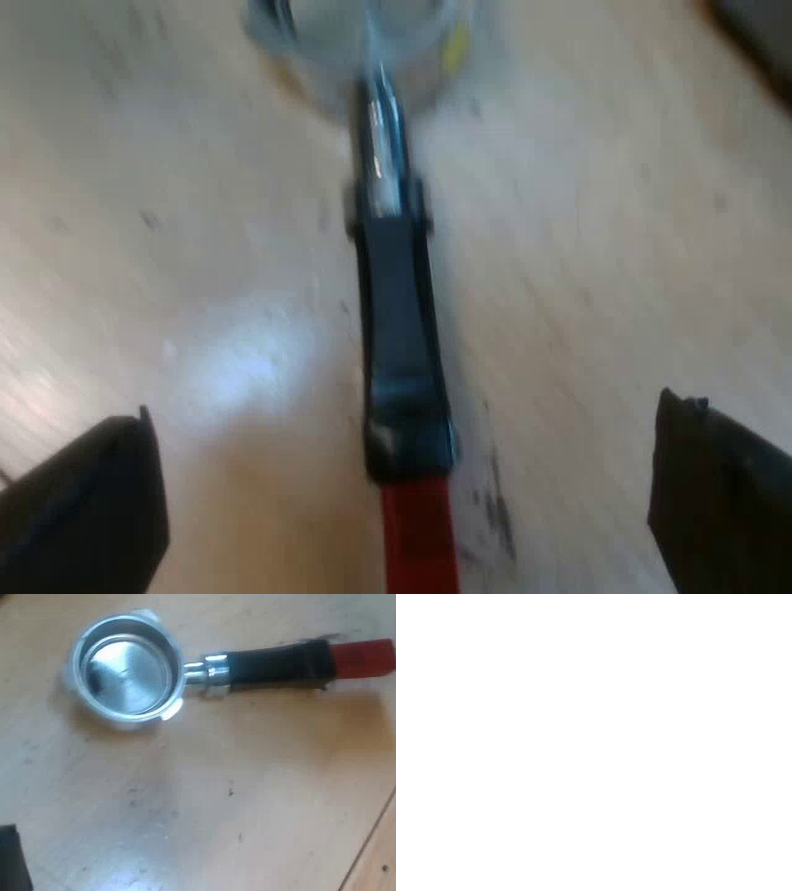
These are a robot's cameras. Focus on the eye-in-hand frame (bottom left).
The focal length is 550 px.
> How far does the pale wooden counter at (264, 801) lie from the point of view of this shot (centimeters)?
31.8 centimeters from the camera.
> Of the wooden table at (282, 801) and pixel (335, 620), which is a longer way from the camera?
It would be pixel (335, 620).
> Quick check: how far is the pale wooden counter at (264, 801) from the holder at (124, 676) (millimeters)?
It comes to 108 millimeters.
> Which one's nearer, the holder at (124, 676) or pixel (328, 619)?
Going with the holder at (124, 676).
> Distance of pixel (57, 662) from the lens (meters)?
Estimated at 0.315 meters.
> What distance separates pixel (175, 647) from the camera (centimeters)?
Pixel (175, 647) sits about 30.1 centimeters away.
